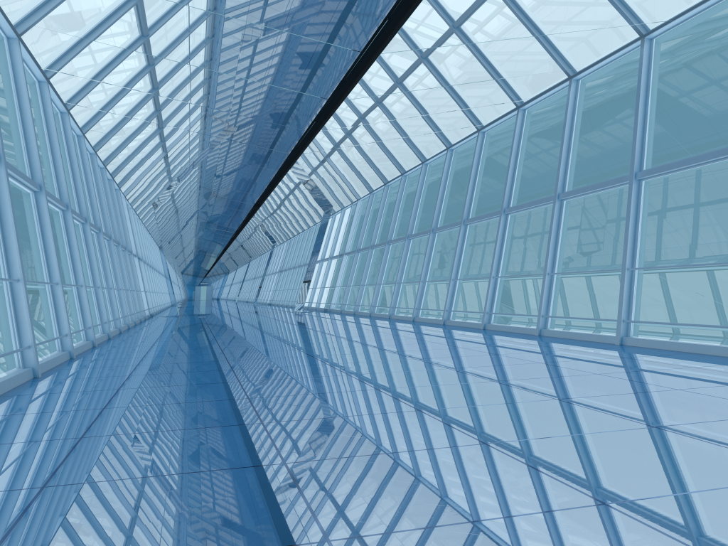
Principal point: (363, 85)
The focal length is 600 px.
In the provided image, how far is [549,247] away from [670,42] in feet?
156

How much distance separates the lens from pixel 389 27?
714 centimetres

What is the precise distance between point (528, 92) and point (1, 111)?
75.6 feet

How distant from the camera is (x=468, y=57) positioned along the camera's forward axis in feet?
28.2

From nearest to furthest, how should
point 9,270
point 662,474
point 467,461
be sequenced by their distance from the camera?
point 662,474
point 467,461
point 9,270

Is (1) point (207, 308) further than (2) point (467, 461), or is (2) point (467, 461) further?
(1) point (207, 308)

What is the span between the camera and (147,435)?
3399 mm

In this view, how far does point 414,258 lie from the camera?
33142 mm

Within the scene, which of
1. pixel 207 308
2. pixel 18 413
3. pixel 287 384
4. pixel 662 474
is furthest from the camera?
pixel 207 308

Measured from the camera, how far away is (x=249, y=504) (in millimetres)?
2242

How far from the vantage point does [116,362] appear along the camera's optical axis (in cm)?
722

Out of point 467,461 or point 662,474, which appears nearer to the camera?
point 662,474

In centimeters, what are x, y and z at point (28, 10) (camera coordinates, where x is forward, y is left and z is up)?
(800, 446, 100)

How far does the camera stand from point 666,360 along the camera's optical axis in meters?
6.08

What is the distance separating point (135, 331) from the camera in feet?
44.8

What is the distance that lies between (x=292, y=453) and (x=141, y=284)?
22.1 meters

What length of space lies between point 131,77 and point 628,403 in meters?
8.45

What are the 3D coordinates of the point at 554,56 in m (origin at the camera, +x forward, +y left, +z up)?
(9.55, -3.02, 0.46)

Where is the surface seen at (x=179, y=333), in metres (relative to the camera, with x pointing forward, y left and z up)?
(12.71, 3.89, -5.23)

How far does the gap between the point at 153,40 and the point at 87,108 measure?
16.1 ft

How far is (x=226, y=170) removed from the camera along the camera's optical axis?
15.7 metres

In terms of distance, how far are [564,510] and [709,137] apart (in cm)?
5399
